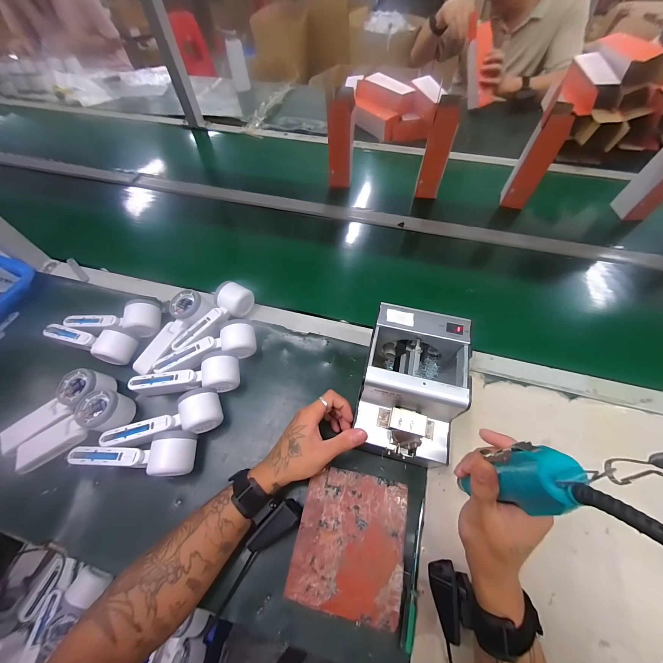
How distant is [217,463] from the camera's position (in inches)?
16.73

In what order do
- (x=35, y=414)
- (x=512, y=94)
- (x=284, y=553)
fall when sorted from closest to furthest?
(x=284, y=553)
(x=35, y=414)
(x=512, y=94)

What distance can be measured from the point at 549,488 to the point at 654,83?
1082mm

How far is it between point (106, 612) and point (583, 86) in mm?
1348

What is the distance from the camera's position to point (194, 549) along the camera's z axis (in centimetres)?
32.4

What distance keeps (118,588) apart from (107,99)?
1.610 m

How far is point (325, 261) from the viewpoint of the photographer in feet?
4.797

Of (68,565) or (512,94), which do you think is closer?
(68,565)

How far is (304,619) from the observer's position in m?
0.341

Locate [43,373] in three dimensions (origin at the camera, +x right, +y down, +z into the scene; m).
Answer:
(-0.589, 0.085, 0.573)

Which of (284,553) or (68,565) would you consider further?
(68,565)

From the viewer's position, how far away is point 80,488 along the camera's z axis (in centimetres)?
40.7

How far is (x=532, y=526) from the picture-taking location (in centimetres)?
25.1

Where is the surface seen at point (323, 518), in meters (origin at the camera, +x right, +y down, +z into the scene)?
(-0.010, 0.238, 0.356)

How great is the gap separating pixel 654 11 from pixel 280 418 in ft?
7.776

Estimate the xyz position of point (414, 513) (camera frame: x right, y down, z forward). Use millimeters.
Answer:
(116, 253, 391)

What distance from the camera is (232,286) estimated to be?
53.1 centimetres

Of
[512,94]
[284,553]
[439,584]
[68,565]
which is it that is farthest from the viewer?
[512,94]

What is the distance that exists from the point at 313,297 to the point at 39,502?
3.987 feet

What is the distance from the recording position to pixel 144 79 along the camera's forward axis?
1.092 meters

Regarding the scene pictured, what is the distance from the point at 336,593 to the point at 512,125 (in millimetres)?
1380

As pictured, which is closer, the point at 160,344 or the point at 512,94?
the point at 160,344

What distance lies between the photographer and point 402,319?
1.230 ft
